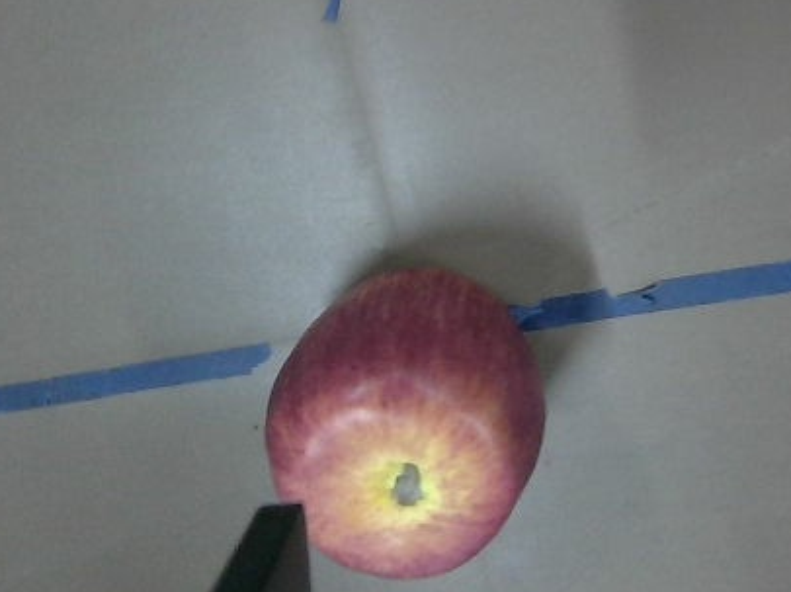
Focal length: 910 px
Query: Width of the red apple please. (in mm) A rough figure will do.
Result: 70
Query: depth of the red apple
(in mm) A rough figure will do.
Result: 227
